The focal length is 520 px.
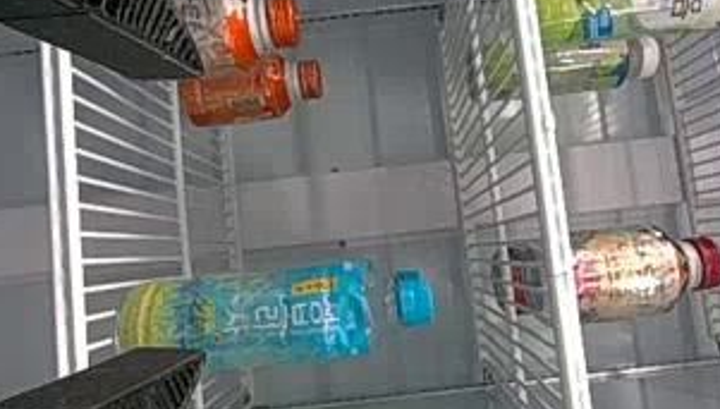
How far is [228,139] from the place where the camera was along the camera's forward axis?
2.105 ft

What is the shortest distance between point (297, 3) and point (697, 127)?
1.654 feet

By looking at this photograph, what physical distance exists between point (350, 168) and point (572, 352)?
42.5 centimetres

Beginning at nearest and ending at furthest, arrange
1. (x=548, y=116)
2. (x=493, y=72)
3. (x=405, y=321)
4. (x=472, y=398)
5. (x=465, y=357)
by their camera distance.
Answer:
(x=548, y=116)
(x=405, y=321)
(x=493, y=72)
(x=472, y=398)
(x=465, y=357)

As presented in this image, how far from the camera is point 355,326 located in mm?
332

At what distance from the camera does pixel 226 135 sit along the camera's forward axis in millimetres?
644

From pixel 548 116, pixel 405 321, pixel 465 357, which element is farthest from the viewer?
pixel 465 357

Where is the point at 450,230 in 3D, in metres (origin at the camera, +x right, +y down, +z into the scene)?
(0.114, 0.033, 0.643)

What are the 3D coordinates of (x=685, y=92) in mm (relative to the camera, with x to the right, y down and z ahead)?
(407, -141, 627)

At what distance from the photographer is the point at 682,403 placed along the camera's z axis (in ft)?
1.55

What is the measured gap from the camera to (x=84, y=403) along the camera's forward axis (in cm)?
13.0

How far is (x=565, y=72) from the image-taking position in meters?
0.48

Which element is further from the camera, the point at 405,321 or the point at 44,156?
the point at 44,156

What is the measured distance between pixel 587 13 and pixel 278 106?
0.910 ft

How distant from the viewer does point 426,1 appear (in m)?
0.62

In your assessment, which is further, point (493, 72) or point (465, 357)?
point (465, 357)

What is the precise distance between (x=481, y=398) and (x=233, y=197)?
1.212 ft

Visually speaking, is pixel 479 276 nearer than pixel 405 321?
No

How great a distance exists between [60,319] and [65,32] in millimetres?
219

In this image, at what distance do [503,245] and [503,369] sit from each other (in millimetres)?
168

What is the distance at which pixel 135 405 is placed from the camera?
14.3 centimetres

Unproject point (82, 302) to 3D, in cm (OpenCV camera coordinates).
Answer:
(-16.0, 5.7, 30.7)

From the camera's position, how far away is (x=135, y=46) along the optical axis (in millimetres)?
149
